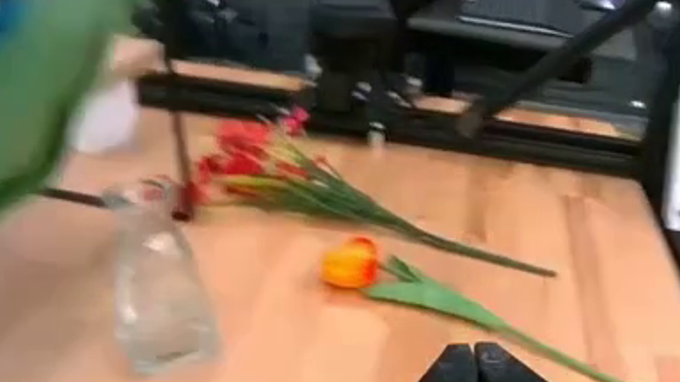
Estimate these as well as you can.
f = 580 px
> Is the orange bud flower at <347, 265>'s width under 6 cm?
yes
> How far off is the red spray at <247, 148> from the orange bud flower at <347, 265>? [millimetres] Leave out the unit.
201
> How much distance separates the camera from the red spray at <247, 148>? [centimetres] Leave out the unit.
54.8
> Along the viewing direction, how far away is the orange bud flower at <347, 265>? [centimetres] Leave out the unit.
42.1
